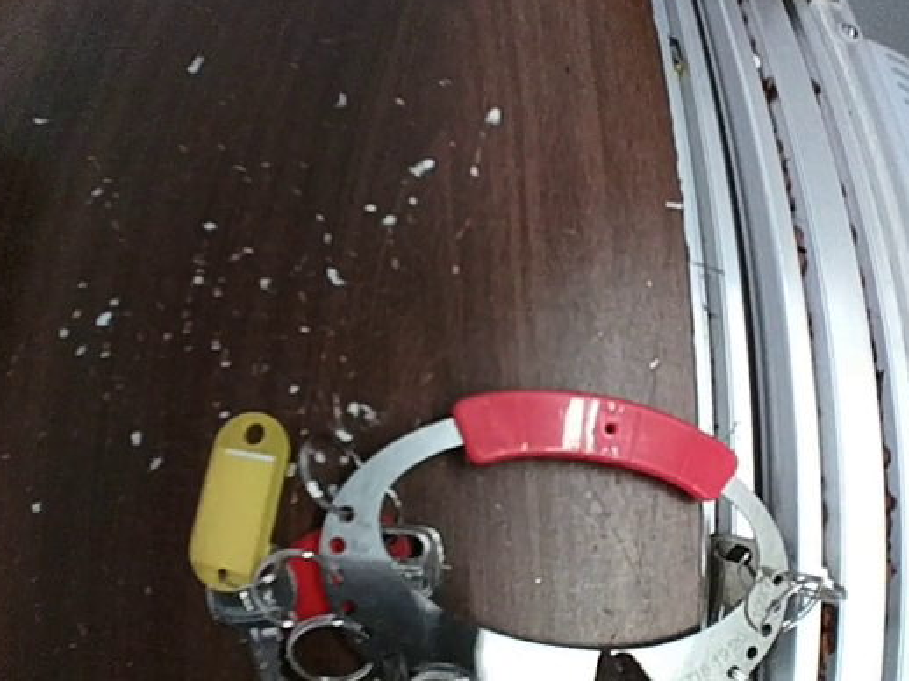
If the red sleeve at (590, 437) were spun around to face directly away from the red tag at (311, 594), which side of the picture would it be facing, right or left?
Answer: right
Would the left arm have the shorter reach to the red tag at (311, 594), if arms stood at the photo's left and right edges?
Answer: yes
